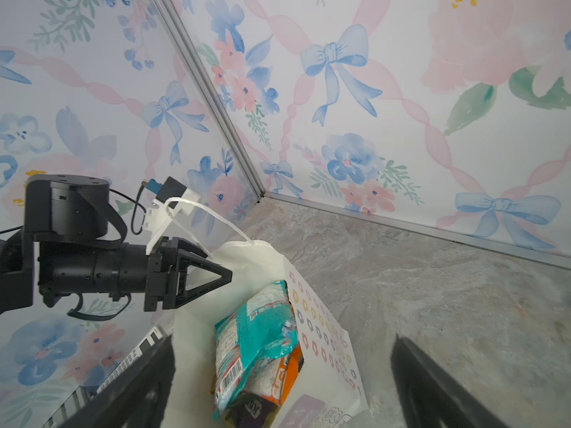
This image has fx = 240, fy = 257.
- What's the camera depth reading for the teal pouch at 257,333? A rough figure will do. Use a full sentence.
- The z-distance from the camera to the teal pouch at 257,333 is 31 centimetres.
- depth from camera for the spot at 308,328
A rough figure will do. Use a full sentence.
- The range from the camera to the spot at 308,328 is 28 centimetres.
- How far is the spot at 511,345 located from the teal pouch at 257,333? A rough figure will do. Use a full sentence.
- A straight line from the spot at 511,345 to the teal pouch at 257,333 would be 40 centimetres long.
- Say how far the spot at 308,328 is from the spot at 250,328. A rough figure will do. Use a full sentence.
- The segment joining the spot at 308,328 and the spot at 250,328 has a length of 9 centimetres.
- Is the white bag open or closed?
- Open
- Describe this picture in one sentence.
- A robot gripper is next to a white paper bag holding colourful packages, on a grey stone-look surface in front of walls covered with pastel flowers and bows.
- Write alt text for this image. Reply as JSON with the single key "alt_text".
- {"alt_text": "A black gripper beside a white bag with a handle, containing teal and orange packages, against floral wallpaper with blue bows."}
